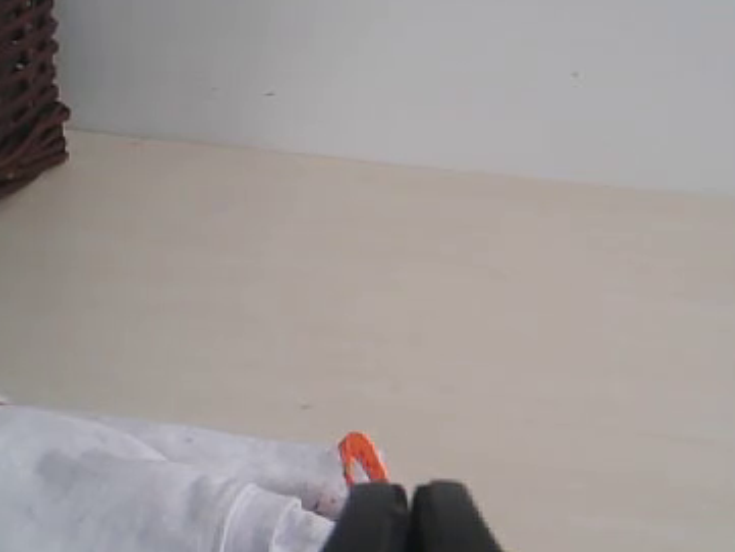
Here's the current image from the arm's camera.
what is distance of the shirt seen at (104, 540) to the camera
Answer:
approx. 362 millimeters
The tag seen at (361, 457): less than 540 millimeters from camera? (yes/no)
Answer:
yes
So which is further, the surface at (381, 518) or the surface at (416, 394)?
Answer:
the surface at (416, 394)
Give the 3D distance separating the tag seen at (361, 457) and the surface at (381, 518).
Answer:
approx. 324 millimeters
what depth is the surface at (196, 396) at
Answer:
approx. 469 millimeters
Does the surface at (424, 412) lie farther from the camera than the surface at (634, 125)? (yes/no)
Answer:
no
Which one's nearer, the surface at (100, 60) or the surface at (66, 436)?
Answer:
the surface at (66, 436)
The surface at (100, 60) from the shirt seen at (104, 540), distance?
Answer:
approx. 441 millimeters
